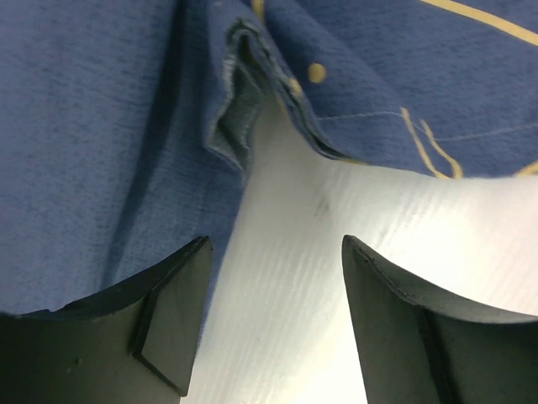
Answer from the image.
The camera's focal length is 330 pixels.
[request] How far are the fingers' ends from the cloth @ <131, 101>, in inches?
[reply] about 3.2 inches
